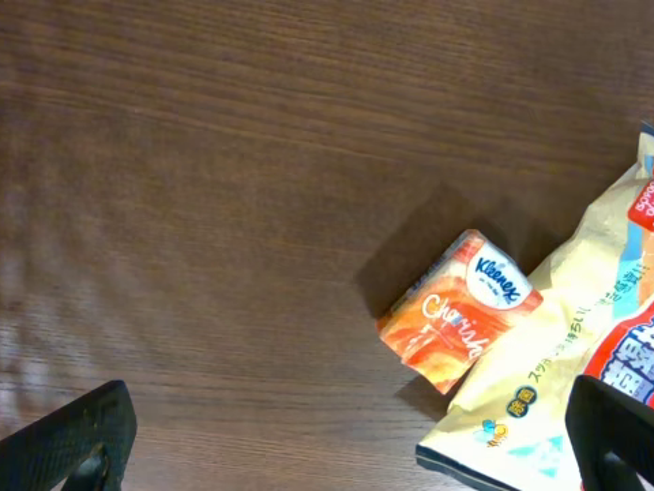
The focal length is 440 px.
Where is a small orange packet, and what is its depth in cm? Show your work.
Location: (472, 298)
Endpoints: (406, 363), (510, 259)
Size in pixels = √((510 − 406)² + (363 − 259)²) = 147 px
Actual size ≈ 7.6 cm
Depth = focal length × actual size ÷ size in pixels = 440 × 7.6 ÷ 147 = 22.7 cm
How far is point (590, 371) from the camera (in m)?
0.243
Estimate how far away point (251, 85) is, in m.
0.229
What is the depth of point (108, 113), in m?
0.228
